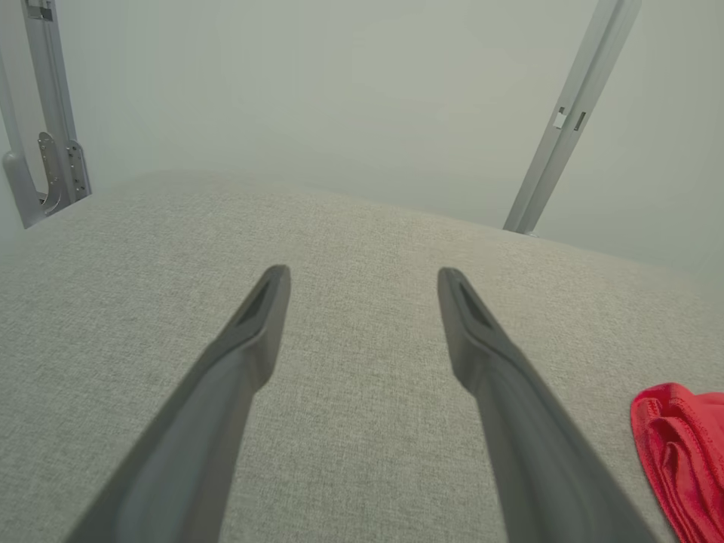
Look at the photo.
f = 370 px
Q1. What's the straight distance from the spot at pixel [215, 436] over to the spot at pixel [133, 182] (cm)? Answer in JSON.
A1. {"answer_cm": 47.4}

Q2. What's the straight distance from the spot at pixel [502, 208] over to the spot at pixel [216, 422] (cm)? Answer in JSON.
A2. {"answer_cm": 81.3}

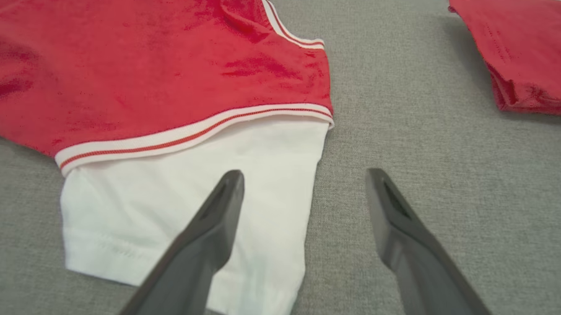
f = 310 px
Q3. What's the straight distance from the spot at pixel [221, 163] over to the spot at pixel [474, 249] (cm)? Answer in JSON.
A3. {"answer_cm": 14.7}

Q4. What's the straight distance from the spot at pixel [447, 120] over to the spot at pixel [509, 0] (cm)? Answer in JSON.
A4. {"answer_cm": 13.6}

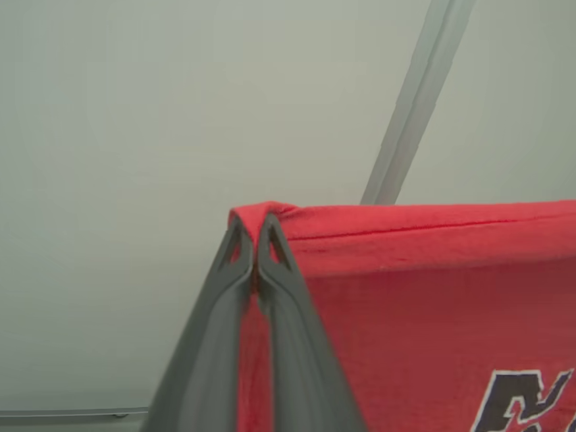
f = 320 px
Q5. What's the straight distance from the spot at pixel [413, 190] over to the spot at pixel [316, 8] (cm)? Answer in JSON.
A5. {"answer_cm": 34.5}

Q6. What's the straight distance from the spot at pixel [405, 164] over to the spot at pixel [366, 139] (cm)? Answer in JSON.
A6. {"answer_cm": 9.5}

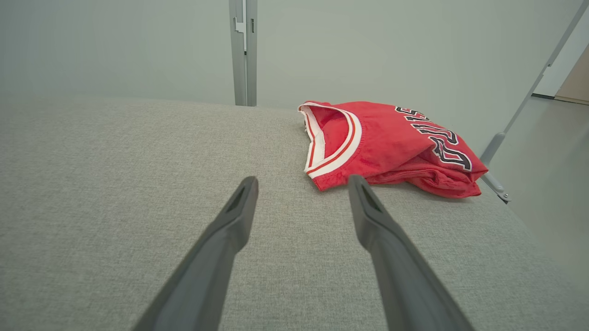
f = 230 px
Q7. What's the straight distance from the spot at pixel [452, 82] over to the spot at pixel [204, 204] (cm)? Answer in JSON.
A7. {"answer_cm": 89.3}

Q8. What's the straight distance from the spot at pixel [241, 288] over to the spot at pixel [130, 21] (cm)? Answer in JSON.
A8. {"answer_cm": 80.5}

